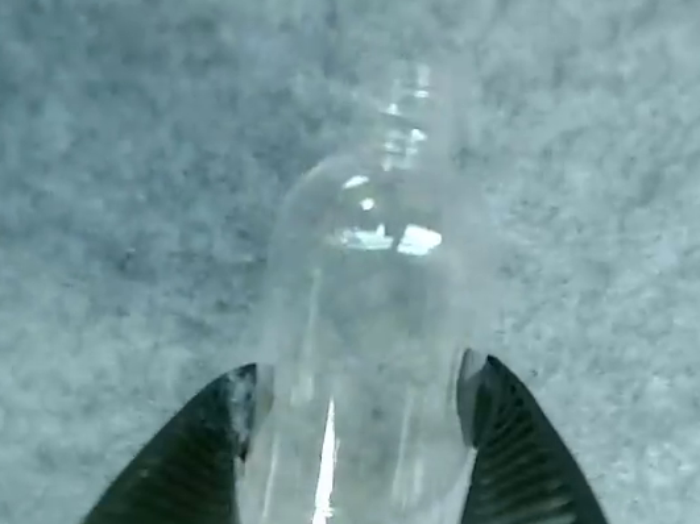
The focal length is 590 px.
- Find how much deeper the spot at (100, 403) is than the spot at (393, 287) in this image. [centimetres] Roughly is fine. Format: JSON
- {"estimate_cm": 2}
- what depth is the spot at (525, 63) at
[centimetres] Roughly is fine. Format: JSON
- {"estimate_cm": 12}
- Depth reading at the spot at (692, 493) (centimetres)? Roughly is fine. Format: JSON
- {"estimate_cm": 15}
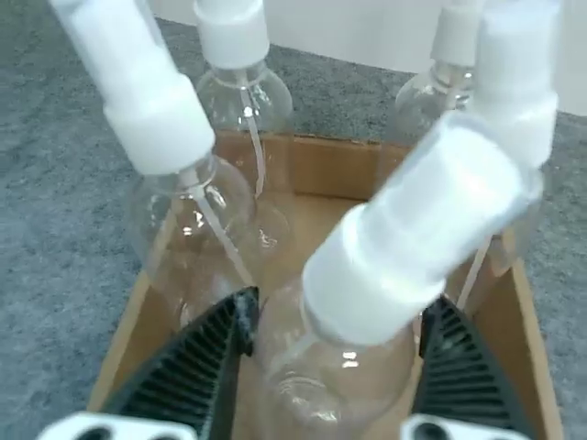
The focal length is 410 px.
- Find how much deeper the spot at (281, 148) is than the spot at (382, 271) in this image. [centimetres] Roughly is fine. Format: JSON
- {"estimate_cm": 10}
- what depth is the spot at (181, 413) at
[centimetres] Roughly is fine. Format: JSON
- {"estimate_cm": 8}
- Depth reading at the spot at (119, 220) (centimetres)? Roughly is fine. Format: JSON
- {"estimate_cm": 23}
